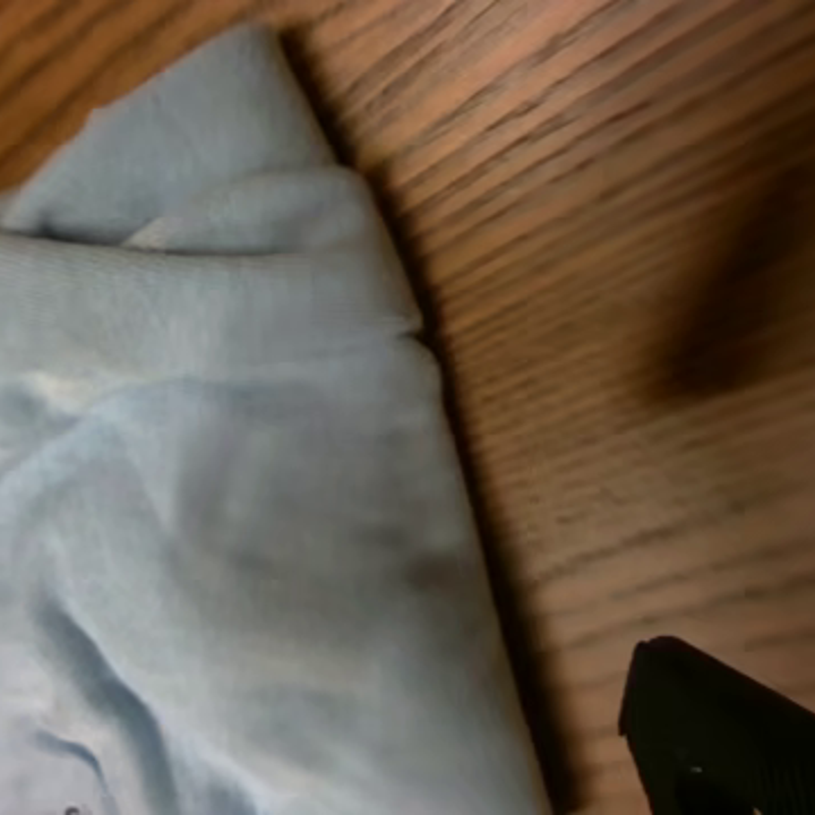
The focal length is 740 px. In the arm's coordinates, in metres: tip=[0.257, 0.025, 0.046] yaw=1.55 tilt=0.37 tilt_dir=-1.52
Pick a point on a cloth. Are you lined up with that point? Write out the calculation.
Cloth: pixel (146, 438)
Where the gripper would land: (397, 492)
Offset right in the image ≈ -0.047 m
Offset up in the image ≈ 0.006 m
Image right, in the arm's axes = (cos(yaw), sin(yaw)) = (cos(1.55), sin(1.55)) = (0.021, 1.000)
Image up, in the arm's axes = (-sin(yaw), cos(yaw)) = (-1.000, 0.021)
Move = offset right × image right + offset up × image up = -0.047 × (0.021, 1.000) + 0.006 × (-1.000, 0.021) = (-0.007, -0.047) m
New position = tip + move = (0.257, 0.025) + (-0.007, -0.047) = (0.250, -0.022) m
Distance to move = √((-0.007)² + (-0.047)²) = 0.048 m
Lined up (within 0.02 m)? 0.048 ≥ 0.02, so no
